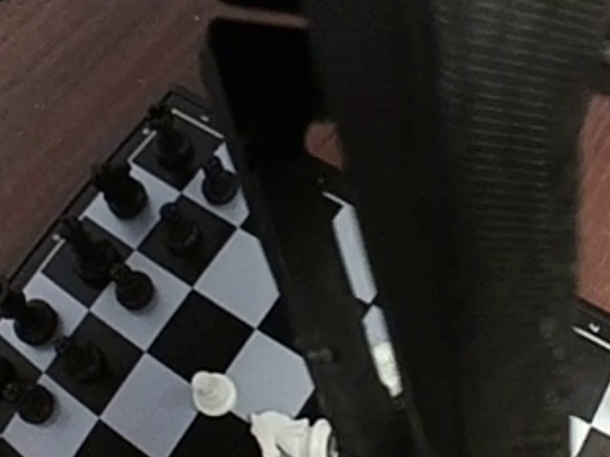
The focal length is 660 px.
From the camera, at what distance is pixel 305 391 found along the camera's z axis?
0.238 meters

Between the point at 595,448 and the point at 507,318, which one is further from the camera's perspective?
the point at 595,448

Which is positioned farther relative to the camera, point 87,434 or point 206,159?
point 206,159

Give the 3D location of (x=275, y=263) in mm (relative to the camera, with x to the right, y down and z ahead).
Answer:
(-4, 5, 96)

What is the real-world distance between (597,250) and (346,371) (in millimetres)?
212

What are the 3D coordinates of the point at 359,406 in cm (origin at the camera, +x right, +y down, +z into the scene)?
(0.8, 2.7, 9.8)

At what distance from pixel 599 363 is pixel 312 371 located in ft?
0.580

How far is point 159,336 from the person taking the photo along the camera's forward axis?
0.253 meters

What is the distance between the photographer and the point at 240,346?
9.78 inches

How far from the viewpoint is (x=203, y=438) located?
0.233 meters

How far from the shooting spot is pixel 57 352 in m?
0.243

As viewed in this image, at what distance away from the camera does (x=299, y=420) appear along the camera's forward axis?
0.233m

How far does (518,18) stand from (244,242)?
0.793 ft

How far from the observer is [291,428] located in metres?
0.223

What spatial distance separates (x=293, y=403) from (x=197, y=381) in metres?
0.036

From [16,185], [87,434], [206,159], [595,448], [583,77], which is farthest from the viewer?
[16,185]

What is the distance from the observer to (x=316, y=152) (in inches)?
12.00

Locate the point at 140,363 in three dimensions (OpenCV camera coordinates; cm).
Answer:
(-6.5, 5.1, 24.9)

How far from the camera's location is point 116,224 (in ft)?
0.913

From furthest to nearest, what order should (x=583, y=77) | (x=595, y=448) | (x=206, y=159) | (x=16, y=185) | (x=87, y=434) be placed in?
1. (x=16, y=185)
2. (x=206, y=159)
3. (x=87, y=434)
4. (x=595, y=448)
5. (x=583, y=77)

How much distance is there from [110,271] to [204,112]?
87mm

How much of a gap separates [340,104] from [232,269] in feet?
0.728

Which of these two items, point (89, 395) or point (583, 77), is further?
point (89, 395)
